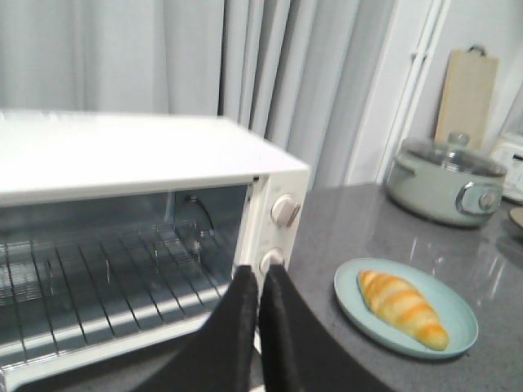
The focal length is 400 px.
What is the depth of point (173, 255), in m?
0.552
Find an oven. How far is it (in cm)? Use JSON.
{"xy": [133, 214], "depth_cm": 56.4}
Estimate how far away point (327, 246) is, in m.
0.724
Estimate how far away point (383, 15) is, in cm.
88.1
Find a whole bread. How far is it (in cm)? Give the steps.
Location: (391, 297)
Endpoints: (393, 325), (416, 289)
Size in pixels = √((416 - 393)² + (325 - 289)²) = 43 px
True size ≈ 5.9 cm
Distance from the camera = focal length · true size / size in pixels = 400 · 5.9 / 43 = 54.9 cm
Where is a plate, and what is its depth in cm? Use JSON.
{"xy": [458, 320], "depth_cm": 58.4}
